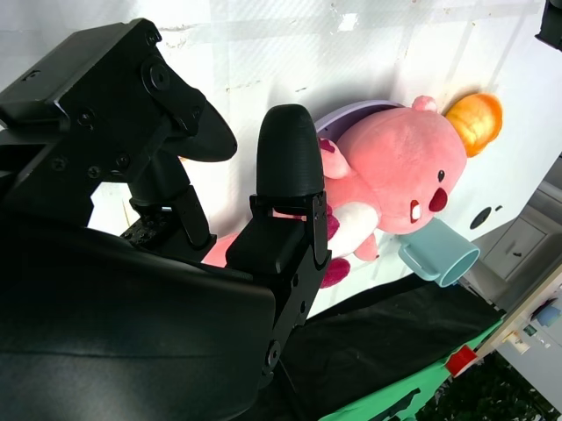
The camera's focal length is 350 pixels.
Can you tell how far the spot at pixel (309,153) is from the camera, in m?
Around 0.131 metres
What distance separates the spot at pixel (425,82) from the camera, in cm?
Around 35.4 centimetres
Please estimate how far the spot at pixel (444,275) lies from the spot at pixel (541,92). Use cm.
Around 30.3 centimetres
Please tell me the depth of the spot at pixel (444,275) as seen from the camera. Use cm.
Around 48.0 centimetres
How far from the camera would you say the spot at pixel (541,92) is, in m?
Around 0.497 metres
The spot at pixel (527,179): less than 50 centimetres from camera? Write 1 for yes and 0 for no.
0
